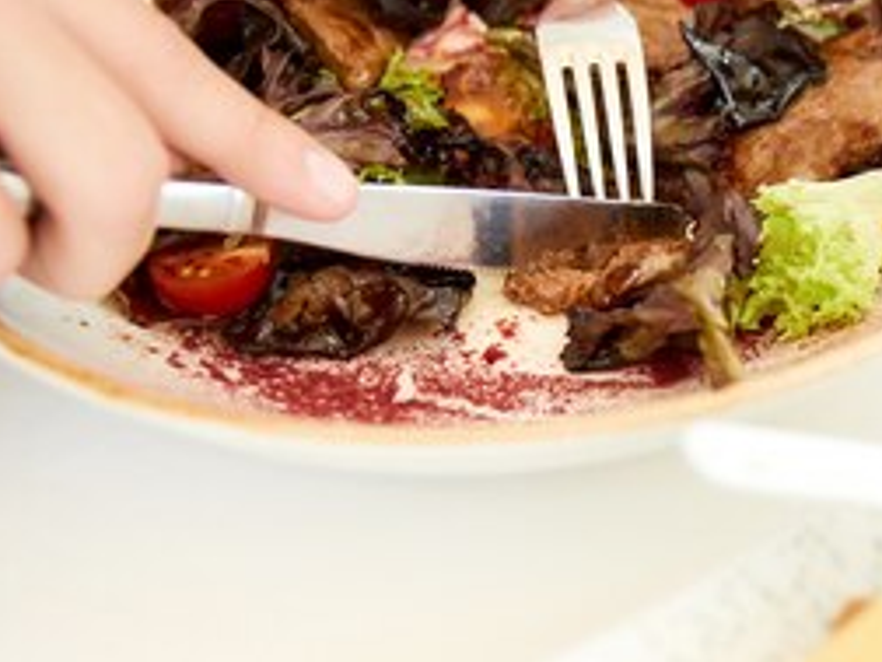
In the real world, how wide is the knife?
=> I'd put it at 17 millimeters.
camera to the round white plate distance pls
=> Its depth is about 608 millimeters.
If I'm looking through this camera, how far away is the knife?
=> It's about 594 millimeters away.
